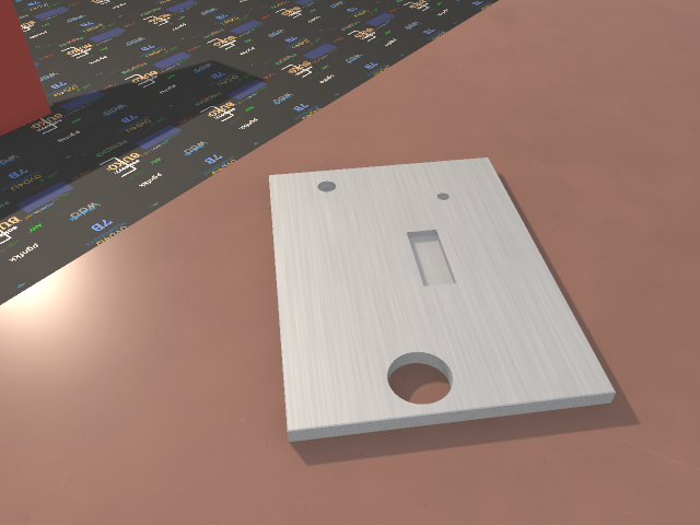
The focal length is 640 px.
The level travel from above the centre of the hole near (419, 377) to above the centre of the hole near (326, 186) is 16.0 cm.
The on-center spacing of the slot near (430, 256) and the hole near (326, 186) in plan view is 9.1 cm.
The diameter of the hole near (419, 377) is 3.0 cm.
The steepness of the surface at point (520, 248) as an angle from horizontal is 0°.
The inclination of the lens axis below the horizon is 42°.
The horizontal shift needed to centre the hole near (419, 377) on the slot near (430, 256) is 8.5 cm.
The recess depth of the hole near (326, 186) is 0.6 cm.
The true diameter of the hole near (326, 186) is 1.2 cm.
